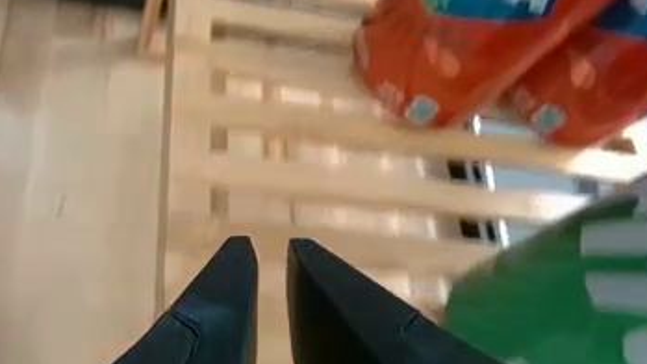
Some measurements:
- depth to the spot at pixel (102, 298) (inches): 13.6
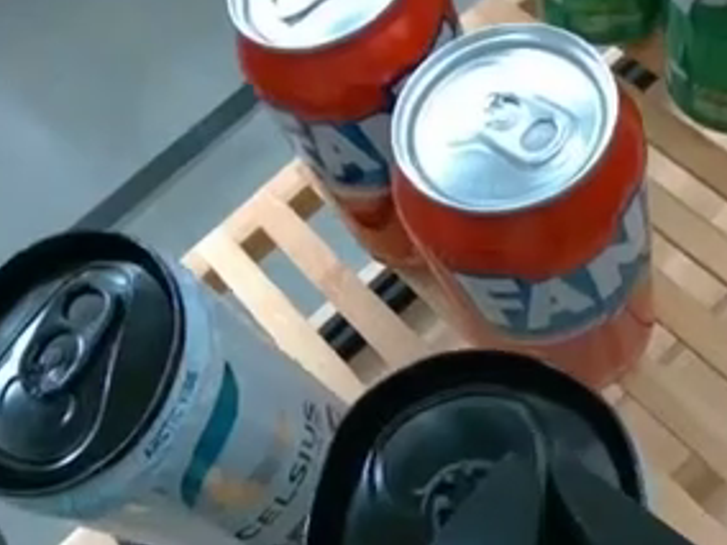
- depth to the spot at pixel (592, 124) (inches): 7.4
